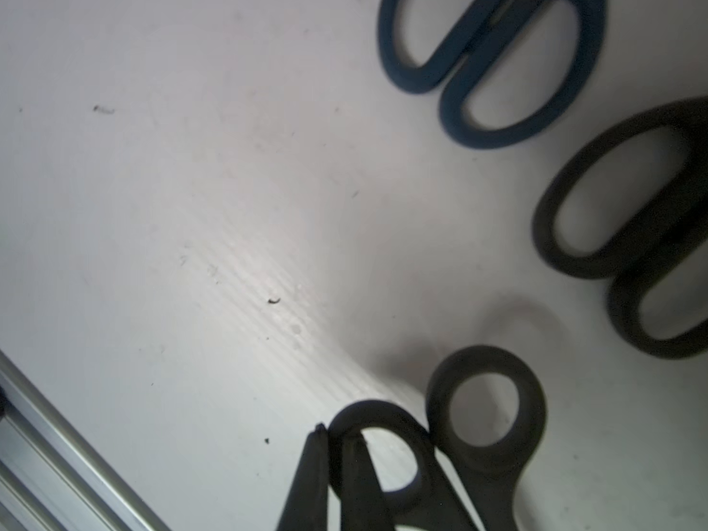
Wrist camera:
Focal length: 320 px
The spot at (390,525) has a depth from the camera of 6.3 cm.
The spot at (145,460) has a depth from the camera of 14.1 cm.
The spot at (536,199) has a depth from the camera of 11.3 cm.
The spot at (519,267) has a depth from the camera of 11.7 cm.
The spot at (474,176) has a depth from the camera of 11.2 cm.
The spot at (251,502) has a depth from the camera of 14.0 cm.
